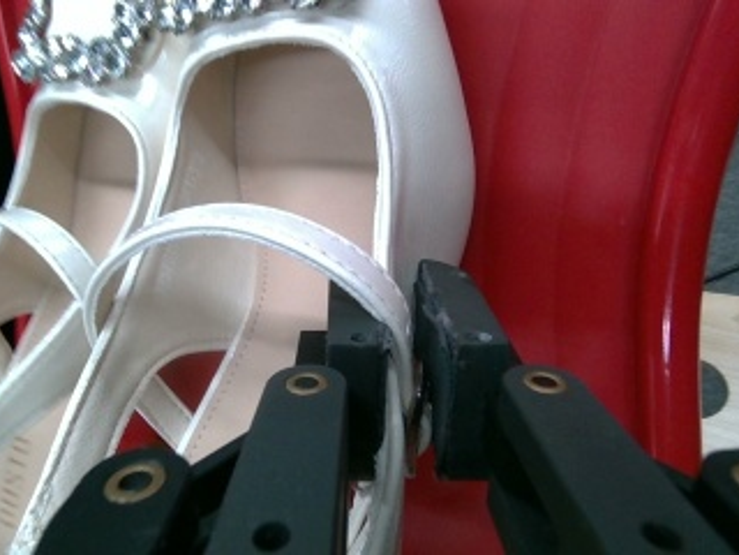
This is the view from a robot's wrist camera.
Prompt: Depth estimate for point 587,107, please.
Response: 0.122 m

Prompt: Need depth of point 384,435 from the camera.
Response: 0.084 m

Prompt: Is point 721,33 in excess of 0.05 m from the lens? Reply YES or NO.
Response: YES

Prompt: What's the spatial distance between point 721,33 and point 684,91?
Response: 0.011 m

Prompt: how far away is point 680,299 from the camera in this shot
Response: 0.111 m

Prompt: Give the depth of point 661,107 relative to the camera.
Response: 0.112 m

